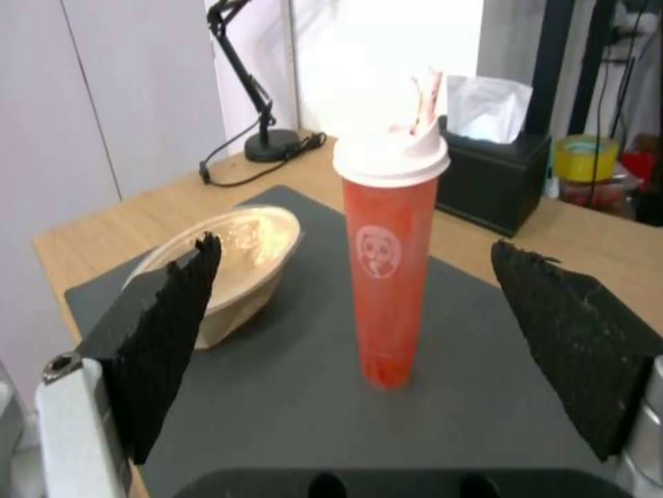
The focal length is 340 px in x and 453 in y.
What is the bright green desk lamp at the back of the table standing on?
The desk lamp is black, not green, and it stands on the wooden tabletop.
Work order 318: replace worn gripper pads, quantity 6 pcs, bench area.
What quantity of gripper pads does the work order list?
6 pcs
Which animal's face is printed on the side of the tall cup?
A panda
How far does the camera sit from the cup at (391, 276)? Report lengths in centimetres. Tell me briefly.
27.3 centimeters or so.
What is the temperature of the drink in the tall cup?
Can't tell from the photo
